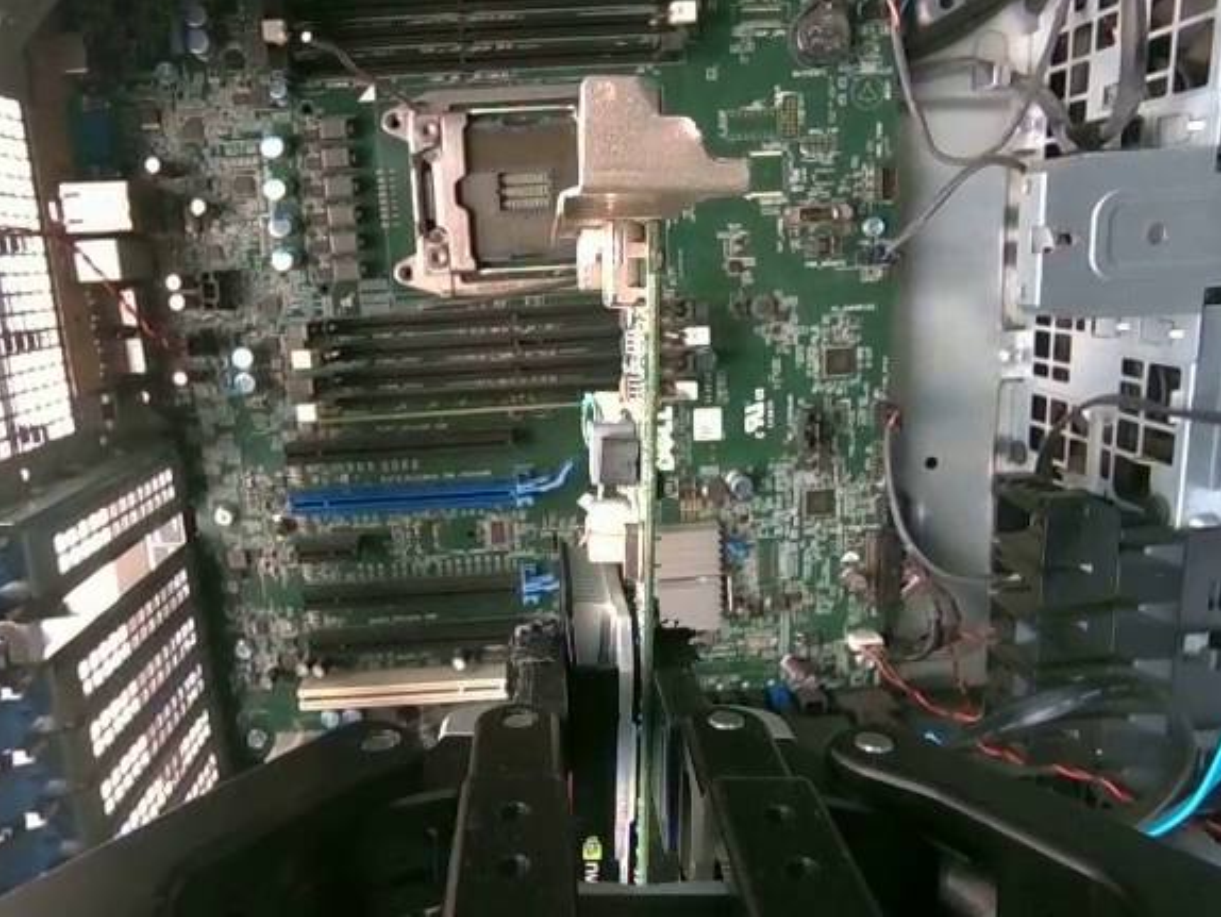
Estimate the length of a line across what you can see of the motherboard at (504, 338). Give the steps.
Physical size ≈ 29.3 cm
Edge pixels: (129, 355), (887, 322)
Size in the image = √((887 − 129)² + (355 − 322)²) = 759 px
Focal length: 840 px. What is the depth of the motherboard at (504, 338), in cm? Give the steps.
Distance from the camera = focal length × physical size / size in the image = 840 × 29.3 / 759 = 32.4 cm
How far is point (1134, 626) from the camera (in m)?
0.277
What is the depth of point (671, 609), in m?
0.346
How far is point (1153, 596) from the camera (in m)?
0.274
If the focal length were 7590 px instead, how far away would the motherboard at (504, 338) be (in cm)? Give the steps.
Distance from the camera = focal length × physical size / size in the image = 7590 × 29.3 / 759 = 293.0 cm
